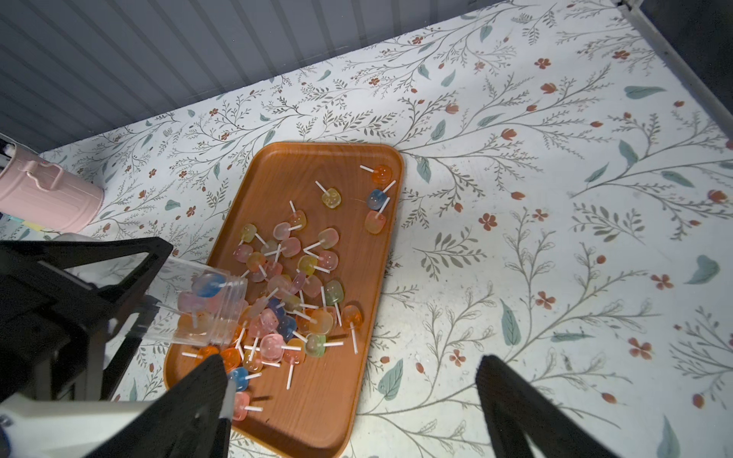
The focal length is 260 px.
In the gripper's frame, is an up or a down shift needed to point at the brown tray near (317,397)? down
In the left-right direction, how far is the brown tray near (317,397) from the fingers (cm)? left: 3.5
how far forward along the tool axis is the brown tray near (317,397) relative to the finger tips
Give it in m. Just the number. 0.082
